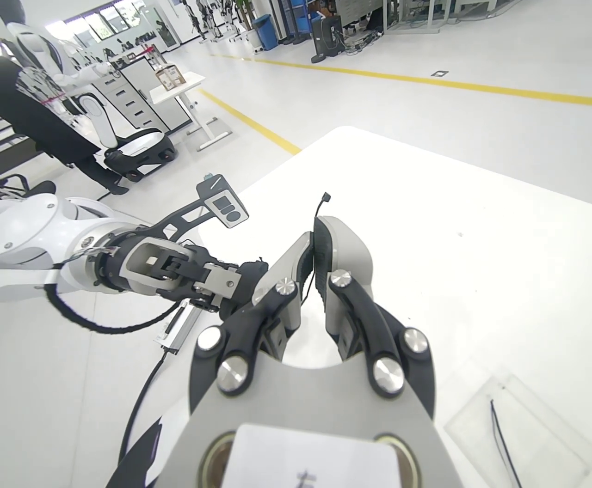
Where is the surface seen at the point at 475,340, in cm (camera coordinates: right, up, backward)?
(22.3, -15.6, -28.5)

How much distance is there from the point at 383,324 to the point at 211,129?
3568mm

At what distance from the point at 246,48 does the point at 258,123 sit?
13.451 ft

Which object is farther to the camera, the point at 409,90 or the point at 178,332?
the point at 409,90

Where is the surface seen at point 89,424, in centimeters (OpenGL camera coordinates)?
(-115.0, -100.5, -103.9)

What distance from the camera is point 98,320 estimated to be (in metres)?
1.422

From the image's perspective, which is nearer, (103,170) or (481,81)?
(481,81)

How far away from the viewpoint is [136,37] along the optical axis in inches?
190.10

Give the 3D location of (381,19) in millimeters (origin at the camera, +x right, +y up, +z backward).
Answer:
(1096, 3377, -3331)

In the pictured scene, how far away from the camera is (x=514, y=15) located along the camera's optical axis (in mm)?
2424

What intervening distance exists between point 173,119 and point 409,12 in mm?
4061

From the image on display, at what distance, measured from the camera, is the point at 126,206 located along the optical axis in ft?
7.545

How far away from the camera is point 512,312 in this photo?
29.1cm

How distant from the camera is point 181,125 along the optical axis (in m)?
3.335

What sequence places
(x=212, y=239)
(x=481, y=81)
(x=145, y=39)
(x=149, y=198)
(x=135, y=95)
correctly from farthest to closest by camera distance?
1. (x=145, y=39)
2. (x=135, y=95)
3. (x=149, y=198)
4. (x=481, y=81)
5. (x=212, y=239)

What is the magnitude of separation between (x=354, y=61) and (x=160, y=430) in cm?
400.0

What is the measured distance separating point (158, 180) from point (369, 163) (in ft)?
9.081

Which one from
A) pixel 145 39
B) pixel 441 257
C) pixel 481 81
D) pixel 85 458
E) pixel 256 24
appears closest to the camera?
pixel 441 257

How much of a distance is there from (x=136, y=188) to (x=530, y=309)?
131.61 inches

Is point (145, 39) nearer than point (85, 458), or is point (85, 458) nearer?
point (85, 458)

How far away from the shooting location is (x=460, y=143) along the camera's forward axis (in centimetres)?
147.8

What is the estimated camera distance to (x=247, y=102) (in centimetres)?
317.4

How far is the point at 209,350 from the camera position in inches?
2.53
